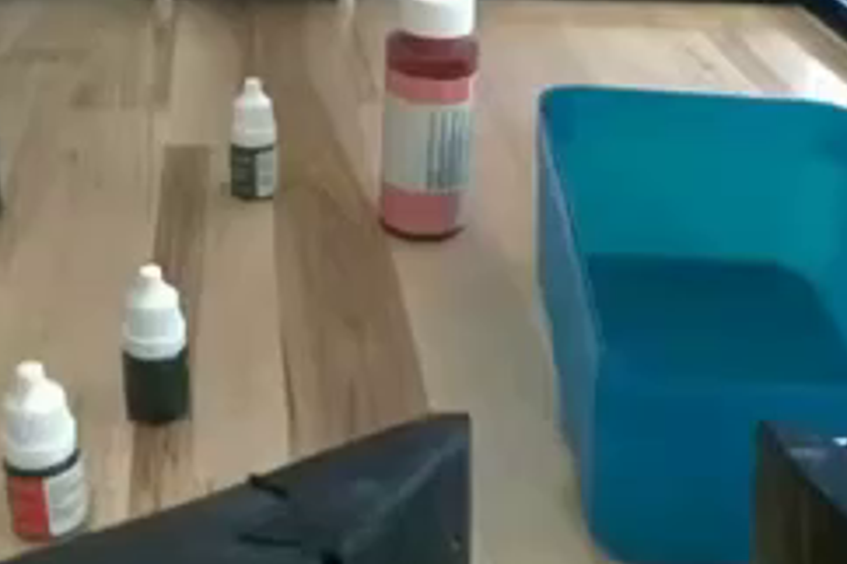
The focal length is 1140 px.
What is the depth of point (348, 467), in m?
0.086
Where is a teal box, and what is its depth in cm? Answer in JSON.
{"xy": [757, 260], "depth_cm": 46.1}
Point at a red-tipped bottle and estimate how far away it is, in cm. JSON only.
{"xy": [432, 43], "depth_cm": 40.6}
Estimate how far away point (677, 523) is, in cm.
29.6
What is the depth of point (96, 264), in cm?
40.6
